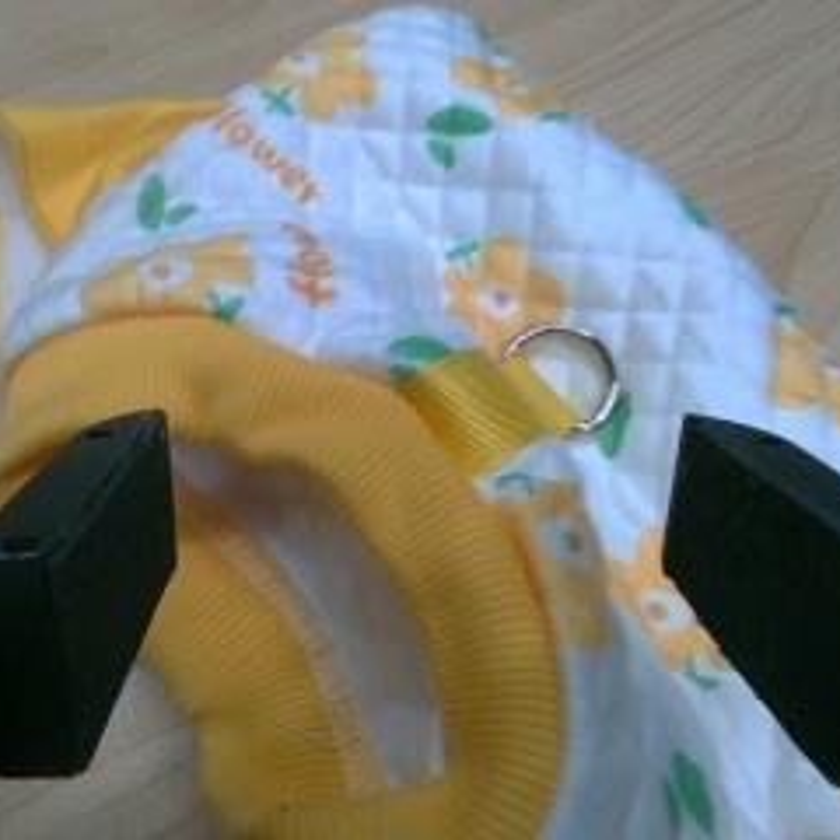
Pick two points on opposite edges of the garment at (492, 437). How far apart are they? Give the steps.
Physical span: about 13.8 cm
Edges: (194, 717), (715, 229)
Span in pixels = sqrt((715 - 194)^2 + (717 - 229)^2) = 714 px
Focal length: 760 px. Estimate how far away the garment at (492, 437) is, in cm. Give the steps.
Distance = focal length * physical span / span in pixels = 760 * 13.8 / 714 = 14.7 cm
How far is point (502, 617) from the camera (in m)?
0.104
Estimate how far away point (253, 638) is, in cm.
12.9
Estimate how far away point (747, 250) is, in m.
0.198
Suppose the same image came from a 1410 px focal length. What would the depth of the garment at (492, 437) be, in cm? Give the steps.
Distance = focal length * physical span / span in pixels = 1410 * 13.8 / 714 = 27.3 cm
